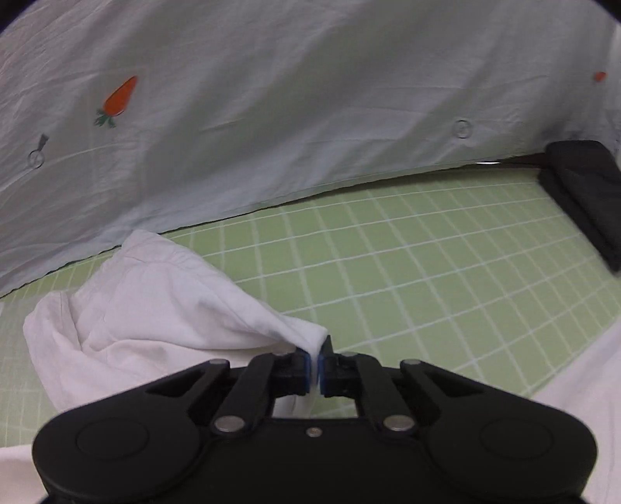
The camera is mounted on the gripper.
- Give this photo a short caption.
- Gripper at a white cloth
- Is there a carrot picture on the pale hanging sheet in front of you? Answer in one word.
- Yes
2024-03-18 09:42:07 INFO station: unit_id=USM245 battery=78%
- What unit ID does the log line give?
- USM245
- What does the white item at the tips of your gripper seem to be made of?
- Soft fabric
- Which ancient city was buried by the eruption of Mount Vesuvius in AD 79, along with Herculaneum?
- Pompeii
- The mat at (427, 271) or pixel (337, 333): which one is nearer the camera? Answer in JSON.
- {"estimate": "pixel (337, 333)"}
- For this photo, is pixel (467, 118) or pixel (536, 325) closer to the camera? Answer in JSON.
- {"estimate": "pixel (536, 325)"}
